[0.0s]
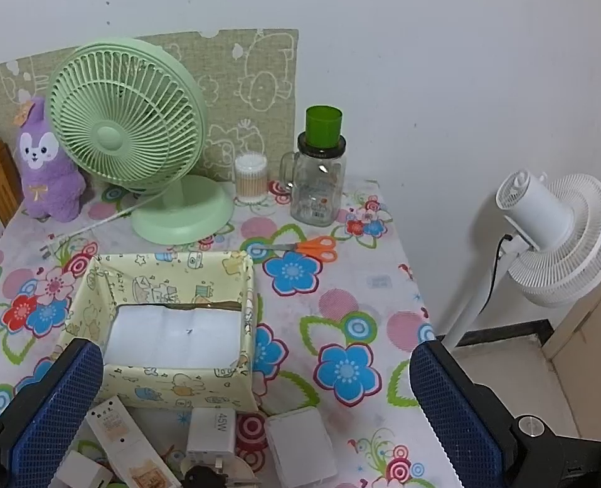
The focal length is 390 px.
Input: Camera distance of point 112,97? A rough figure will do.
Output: 0.37 m or so.
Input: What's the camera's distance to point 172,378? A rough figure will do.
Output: Depth: 0.33 m.
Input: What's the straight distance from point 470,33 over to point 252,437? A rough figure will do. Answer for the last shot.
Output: Close to 0.71 m.
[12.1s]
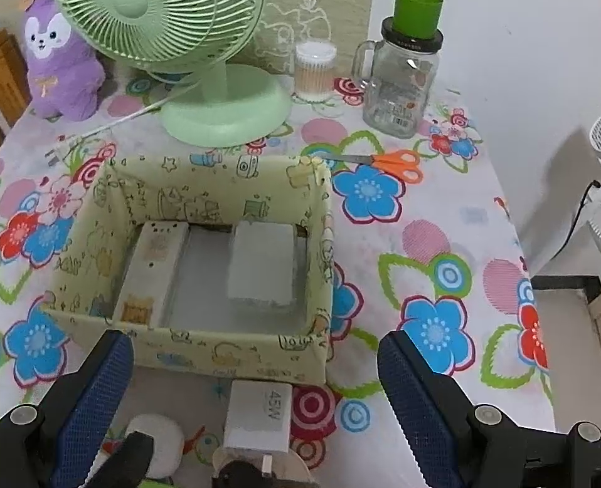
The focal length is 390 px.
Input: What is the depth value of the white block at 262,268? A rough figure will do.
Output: Close to 0.32 m.
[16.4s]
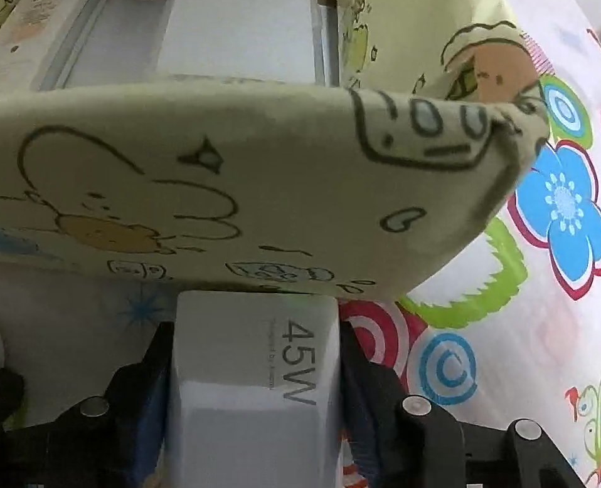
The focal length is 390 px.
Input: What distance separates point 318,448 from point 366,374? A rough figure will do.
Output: approx 0.02 m
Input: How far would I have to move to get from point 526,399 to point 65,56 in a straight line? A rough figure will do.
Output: 0.21 m
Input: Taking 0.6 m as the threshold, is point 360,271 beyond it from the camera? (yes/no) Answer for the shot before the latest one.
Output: no
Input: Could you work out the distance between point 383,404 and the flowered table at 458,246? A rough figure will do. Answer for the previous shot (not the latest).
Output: About 0.19 m apart.
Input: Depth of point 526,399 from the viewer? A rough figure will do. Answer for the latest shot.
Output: It's about 0.12 m away.
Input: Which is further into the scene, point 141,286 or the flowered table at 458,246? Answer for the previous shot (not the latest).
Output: The flowered table at 458,246, by depth.
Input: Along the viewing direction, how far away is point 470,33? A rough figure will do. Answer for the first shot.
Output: Point 470,33 sits about 0.57 m away.
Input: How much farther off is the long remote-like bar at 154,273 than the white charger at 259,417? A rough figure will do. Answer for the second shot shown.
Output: Estimated 0.06 m.
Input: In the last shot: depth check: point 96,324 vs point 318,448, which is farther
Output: Probably point 96,324.
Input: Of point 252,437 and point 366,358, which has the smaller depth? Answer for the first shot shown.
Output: Point 252,437 is in front.
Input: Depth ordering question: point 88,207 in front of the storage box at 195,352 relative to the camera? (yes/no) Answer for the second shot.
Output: no
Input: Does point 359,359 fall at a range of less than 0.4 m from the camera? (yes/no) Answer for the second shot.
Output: yes
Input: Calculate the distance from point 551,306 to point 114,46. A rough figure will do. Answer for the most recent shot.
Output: 0.20 m
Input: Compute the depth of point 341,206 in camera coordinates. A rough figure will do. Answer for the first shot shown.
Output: Depth: 0.68 m.
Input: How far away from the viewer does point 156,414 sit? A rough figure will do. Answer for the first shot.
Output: 0.38 m or so.
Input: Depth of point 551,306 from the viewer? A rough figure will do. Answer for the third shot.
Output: Its depth is about 0.13 m.
